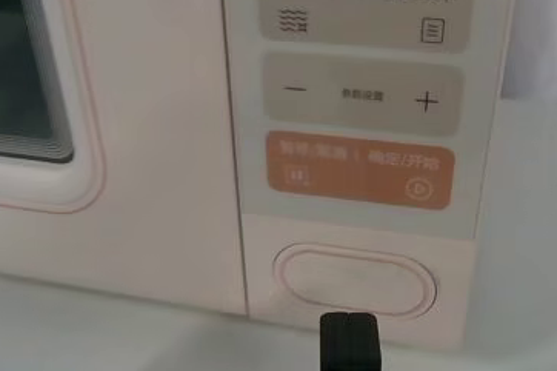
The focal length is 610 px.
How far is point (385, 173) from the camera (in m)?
0.19
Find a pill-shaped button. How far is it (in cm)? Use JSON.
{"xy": [359, 285], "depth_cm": 21.4}
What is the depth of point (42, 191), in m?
0.23
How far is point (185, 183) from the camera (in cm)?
20.9
